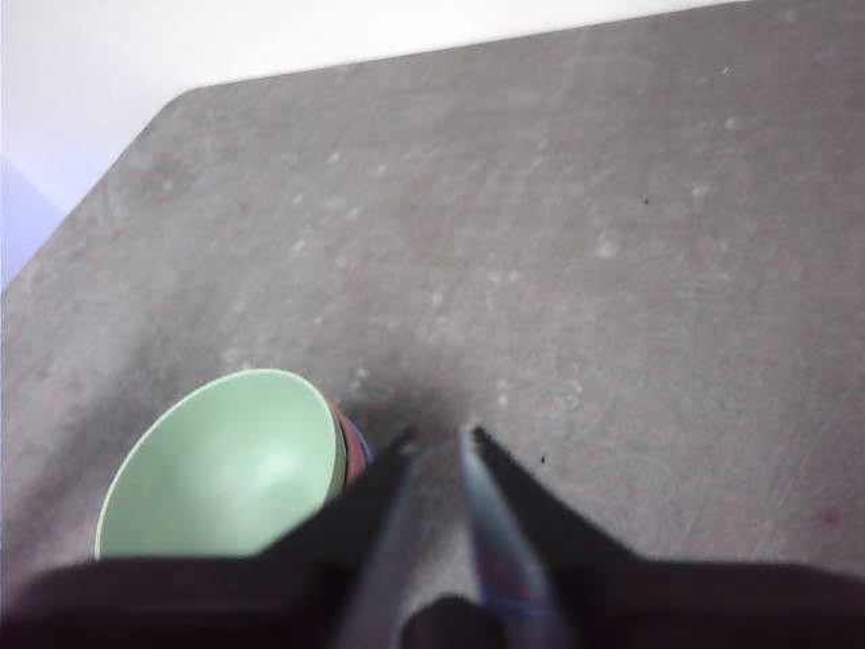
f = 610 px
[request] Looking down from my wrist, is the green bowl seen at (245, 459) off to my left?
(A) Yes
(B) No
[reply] (A)
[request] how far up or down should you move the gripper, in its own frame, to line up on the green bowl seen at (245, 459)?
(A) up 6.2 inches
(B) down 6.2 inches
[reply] (B)
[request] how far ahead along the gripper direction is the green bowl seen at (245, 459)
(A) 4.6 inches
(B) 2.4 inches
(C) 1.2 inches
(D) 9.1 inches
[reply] (D)
